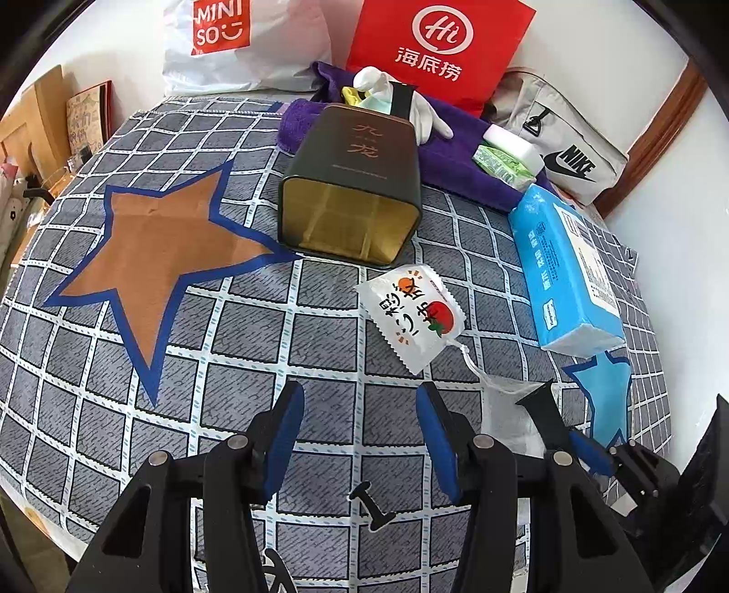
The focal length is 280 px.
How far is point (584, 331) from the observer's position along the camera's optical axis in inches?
6.36

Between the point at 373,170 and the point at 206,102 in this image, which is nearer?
the point at 373,170

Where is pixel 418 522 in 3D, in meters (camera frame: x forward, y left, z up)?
(0.124, -0.033, -0.114)

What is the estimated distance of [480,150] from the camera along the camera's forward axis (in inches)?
11.17

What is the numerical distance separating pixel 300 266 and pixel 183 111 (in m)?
0.288

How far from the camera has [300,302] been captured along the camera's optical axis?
0.539 feet

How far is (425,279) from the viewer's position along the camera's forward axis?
0.187m

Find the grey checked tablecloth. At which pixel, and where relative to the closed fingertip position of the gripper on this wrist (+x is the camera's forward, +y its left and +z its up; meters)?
(255, 347), offset (0.013, 0.056, 0.018)

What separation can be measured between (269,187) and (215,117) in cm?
16.7

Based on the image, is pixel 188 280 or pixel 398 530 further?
pixel 188 280

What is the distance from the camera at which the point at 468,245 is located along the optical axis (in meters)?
0.231

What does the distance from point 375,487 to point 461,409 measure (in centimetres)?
7.0

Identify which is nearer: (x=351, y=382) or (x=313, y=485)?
(x=313, y=485)

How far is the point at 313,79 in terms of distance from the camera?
10.90 inches

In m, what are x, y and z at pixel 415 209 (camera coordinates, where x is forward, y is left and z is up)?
(0.140, -0.030, 0.058)

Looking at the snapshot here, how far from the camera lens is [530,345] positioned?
0.200 meters

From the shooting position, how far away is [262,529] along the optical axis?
104 millimetres
